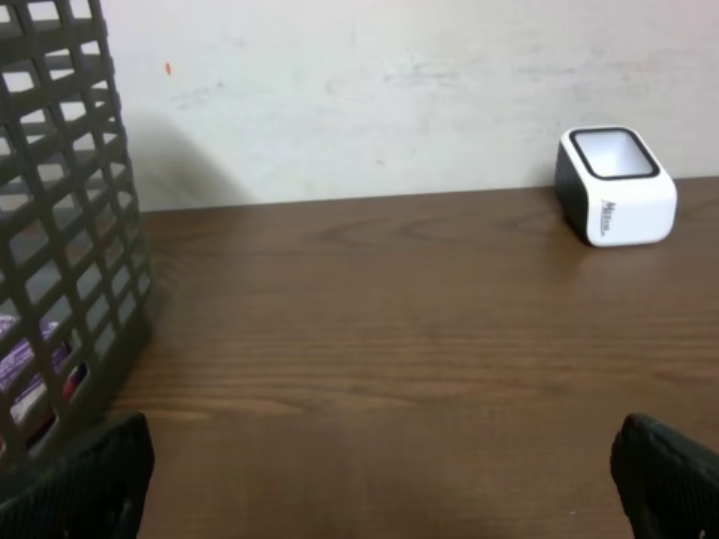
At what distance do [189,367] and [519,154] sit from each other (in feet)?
1.456

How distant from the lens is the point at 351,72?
534 mm

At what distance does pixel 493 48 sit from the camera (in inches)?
20.57

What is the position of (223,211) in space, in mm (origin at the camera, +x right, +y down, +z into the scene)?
(-166, -71, 604)

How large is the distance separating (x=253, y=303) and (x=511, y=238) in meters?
0.267

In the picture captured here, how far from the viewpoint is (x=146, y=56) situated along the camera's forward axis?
0.526 metres

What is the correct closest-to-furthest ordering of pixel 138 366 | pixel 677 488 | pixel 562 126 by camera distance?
pixel 677 488 < pixel 138 366 < pixel 562 126

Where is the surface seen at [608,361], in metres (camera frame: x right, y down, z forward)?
(0.178, 0.066, 0.339)

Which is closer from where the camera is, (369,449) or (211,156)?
(369,449)

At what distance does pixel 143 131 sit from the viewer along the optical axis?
1.864 feet

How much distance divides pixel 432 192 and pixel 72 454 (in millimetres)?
564

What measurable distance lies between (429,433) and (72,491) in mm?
247

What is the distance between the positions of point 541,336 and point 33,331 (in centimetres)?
32.6

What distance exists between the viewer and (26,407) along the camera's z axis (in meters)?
0.243

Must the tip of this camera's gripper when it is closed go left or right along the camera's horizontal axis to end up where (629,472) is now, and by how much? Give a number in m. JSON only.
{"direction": "right", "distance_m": 0.047}

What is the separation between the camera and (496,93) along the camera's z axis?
1.795 ft

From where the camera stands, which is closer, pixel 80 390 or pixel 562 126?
pixel 80 390

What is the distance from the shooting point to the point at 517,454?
281 mm

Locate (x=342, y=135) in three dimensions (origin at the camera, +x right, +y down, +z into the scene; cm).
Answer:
(-2.0, -15.7, 57.2)

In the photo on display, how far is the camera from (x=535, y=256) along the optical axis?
18.32 inches

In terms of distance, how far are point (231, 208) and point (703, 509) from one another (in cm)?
59.2

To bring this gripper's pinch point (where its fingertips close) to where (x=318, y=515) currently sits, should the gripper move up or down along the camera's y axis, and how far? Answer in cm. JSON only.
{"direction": "down", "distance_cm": 9.8}

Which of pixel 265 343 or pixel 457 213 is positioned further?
pixel 457 213

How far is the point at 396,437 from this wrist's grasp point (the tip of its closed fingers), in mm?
216

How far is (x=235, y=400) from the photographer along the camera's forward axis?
336 mm

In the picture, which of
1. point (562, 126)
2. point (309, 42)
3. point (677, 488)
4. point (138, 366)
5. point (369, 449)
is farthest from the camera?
point (562, 126)

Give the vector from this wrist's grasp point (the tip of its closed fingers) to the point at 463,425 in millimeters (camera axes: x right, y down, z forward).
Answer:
(63, 64, 207)
